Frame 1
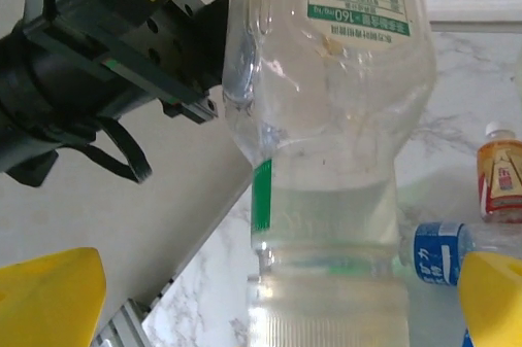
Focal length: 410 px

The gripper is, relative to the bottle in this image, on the left.
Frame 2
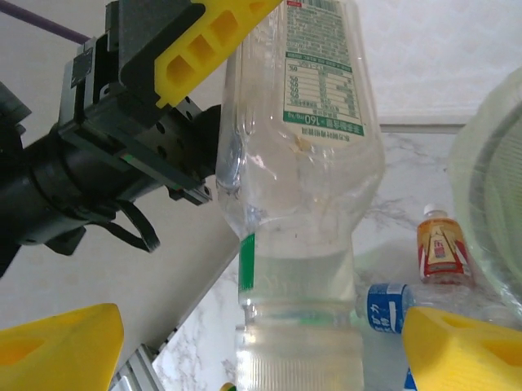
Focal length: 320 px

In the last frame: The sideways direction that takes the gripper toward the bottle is right.
